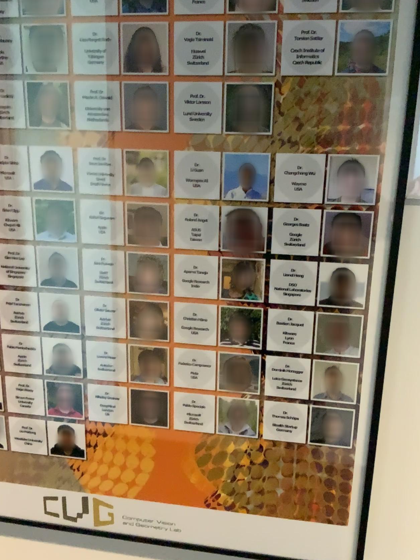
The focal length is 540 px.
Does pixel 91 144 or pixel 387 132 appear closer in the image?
pixel 387 132

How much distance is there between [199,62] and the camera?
0.75 metres

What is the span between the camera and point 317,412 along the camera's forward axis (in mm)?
876

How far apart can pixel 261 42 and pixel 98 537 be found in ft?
3.07

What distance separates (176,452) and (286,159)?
532mm

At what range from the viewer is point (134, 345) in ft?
2.96

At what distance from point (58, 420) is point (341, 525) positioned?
0.52m

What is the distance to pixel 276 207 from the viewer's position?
0.80 m

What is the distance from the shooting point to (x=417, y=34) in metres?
0.72

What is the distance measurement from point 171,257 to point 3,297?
1.01 ft

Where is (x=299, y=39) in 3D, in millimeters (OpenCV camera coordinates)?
(123, -331, 727)

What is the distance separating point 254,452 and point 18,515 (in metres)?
0.48

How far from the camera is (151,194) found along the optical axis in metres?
0.82

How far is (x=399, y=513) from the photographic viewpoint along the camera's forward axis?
3.05 feet

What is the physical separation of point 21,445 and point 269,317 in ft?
1.73

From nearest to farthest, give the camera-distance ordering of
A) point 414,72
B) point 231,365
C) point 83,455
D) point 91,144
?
point 414,72 < point 91,144 < point 231,365 < point 83,455

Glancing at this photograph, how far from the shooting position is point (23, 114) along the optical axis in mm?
824

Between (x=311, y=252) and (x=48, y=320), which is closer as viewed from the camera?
(x=311, y=252)

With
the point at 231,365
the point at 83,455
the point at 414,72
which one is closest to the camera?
the point at 414,72

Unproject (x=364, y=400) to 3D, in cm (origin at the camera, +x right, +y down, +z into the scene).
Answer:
(25, 19, 86)

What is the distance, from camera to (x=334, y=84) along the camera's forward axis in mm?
735

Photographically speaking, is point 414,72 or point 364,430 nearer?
point 414,72

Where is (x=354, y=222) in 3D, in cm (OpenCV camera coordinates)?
(21, -8, 78)
